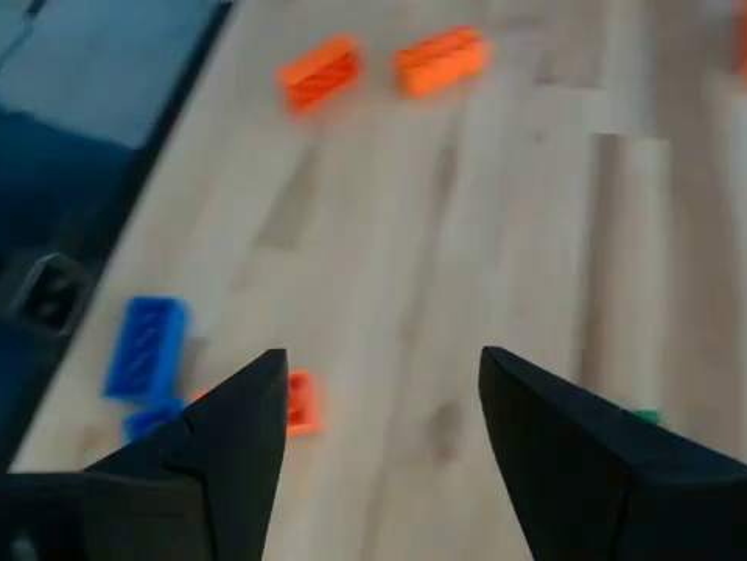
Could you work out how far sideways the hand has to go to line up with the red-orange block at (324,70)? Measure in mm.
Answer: For the red-orange block at (324,70): 25 mm left.
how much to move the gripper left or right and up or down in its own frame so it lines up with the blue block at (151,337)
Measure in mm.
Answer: Shift 128 mm left and 85 mm down.
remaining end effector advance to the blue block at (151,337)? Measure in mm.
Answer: Still 180 mm.
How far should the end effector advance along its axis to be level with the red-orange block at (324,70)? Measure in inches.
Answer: Around 12.2 in forward.
